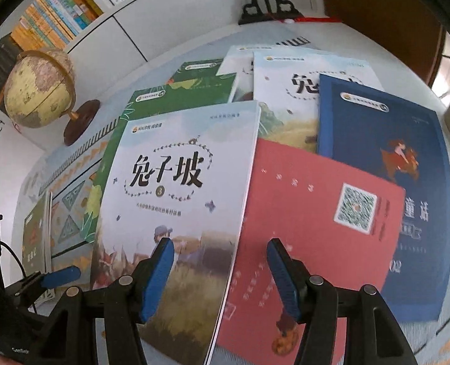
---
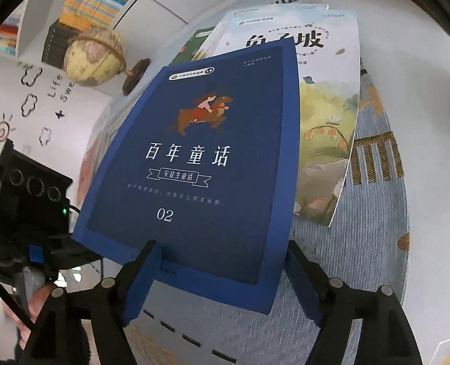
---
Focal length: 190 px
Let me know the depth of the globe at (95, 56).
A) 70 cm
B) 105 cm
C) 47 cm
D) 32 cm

D

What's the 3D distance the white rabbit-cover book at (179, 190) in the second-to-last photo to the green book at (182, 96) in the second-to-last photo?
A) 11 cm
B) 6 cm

A

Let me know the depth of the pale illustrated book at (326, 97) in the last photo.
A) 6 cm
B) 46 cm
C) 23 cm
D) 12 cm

D

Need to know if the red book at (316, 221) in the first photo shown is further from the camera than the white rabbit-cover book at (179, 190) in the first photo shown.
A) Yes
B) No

B

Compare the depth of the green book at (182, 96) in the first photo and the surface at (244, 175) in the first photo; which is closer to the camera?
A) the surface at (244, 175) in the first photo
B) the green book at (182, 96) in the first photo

A

